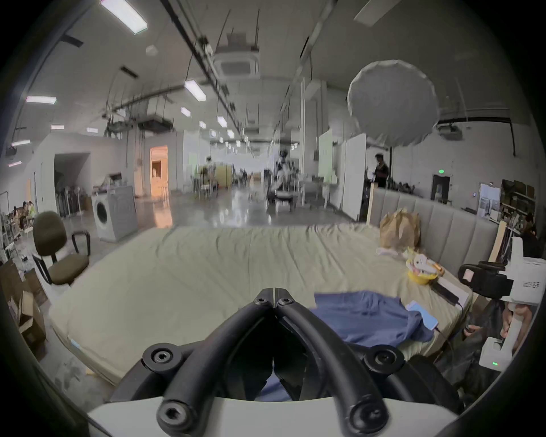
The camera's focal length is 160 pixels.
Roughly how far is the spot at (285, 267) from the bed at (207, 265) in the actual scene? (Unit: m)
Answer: 0.36 meters
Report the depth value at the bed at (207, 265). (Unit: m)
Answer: 0.69 meters
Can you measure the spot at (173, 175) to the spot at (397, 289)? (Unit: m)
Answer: 7.66 meters
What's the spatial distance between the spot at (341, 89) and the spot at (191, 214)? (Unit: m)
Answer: 7.43 meters
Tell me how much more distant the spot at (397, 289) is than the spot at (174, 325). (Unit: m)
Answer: 0.16 meters
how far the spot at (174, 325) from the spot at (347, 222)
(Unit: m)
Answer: 3.17 meters
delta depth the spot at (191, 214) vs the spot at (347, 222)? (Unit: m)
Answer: 0.46 meters
